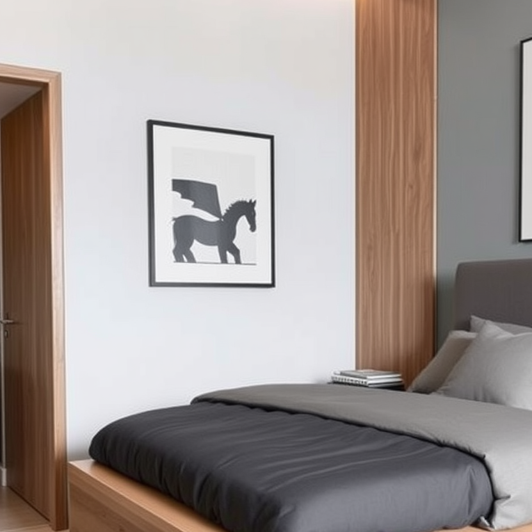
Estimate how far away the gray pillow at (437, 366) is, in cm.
335.2
